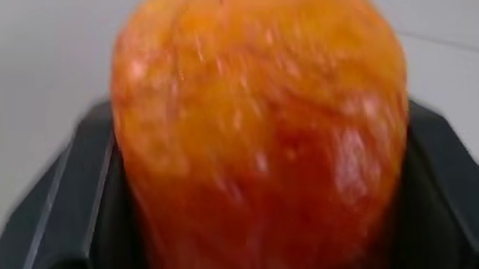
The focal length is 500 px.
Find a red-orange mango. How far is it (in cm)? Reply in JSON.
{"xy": [259, 162], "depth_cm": 5.9}
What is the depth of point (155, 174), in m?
0.062
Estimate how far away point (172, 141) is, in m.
0.061
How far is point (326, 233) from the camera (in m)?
0.060
